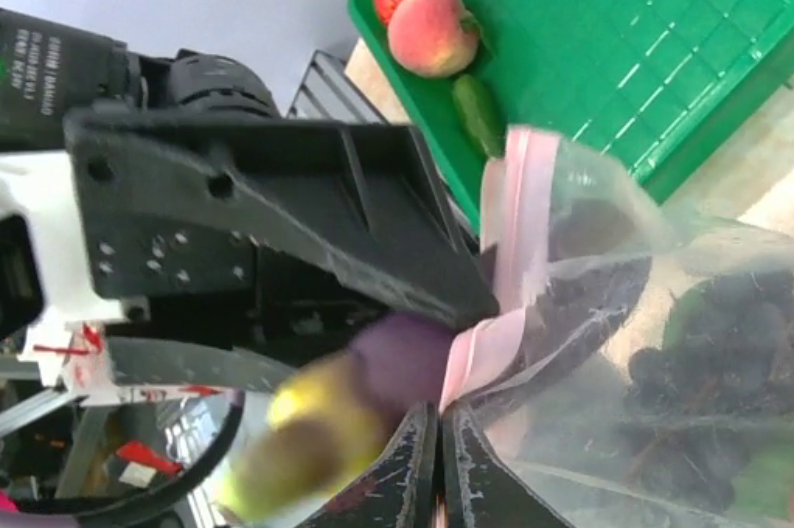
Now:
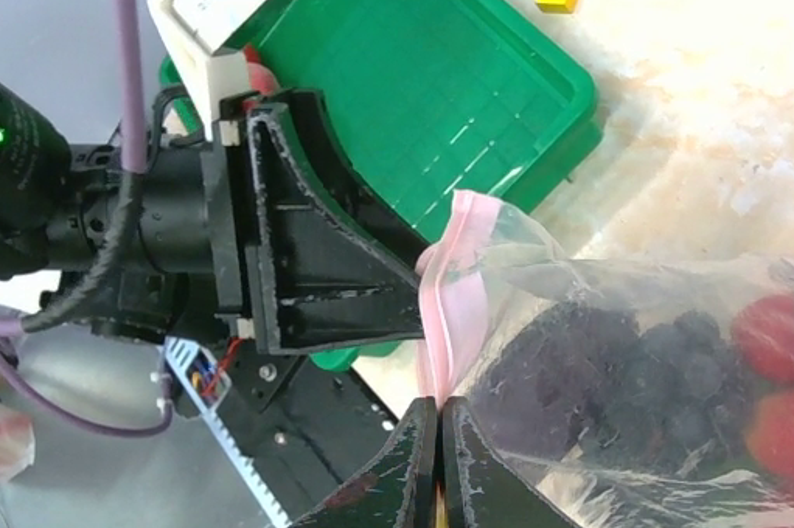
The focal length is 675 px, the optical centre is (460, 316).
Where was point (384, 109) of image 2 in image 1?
[574, 20]
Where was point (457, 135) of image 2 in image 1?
[656, 43]
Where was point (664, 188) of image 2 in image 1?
out of view
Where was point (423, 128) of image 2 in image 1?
[617, 37]
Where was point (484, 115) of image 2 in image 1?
[686, 18]
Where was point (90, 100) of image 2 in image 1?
[286, 37]
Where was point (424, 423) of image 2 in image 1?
on the gripper
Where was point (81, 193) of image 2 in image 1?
moved
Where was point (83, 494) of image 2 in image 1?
hidden
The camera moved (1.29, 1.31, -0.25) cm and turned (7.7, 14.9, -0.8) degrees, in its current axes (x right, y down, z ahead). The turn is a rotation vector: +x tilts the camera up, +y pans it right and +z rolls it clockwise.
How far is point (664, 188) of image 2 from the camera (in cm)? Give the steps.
Same point in image 1: out of view, so can't triangulate
Depth by eye ~ 40.5 cm
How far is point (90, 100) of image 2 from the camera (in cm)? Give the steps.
Same point in image 1: (286, 37)
Lens distortion: small
Without the rotation = (286, 37) rotated by (-7.7, -14.9, 0.8) degrees = (98, 112)
Shift in y = 112 - 100 = 12 px
Pixels from centre = 112 - 316 = -204 px
Depth = (focal length * move down - pixels from centre * move ahead) / shift = (675 * 1.31 - (-204) * (-0.25)) / 12 = (884.25 - 51) / 12 = 833.25 / 12 = 69.4 cm
